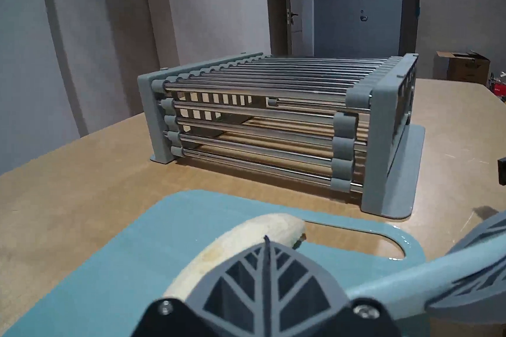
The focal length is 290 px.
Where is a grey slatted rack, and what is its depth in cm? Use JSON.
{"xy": [312, 140], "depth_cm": 20.2}
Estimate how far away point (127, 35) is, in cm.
163.2
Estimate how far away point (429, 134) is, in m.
0.33
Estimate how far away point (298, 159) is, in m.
0.21
